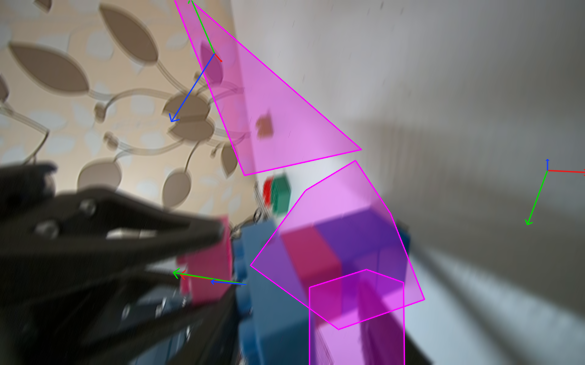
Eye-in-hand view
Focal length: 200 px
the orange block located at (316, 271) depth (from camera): 78 millimeters
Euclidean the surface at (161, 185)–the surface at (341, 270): 866 millimeters
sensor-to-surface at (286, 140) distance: 259 millimeters
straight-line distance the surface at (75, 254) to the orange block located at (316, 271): 97 millimeters
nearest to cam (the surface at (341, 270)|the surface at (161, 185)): the surface at (341, 270)
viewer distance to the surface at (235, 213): 917 millimeters
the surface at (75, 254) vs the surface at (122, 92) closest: the surface at (75, 254)
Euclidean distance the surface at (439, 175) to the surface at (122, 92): 873 millimeters
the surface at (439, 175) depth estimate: 76 millimeters
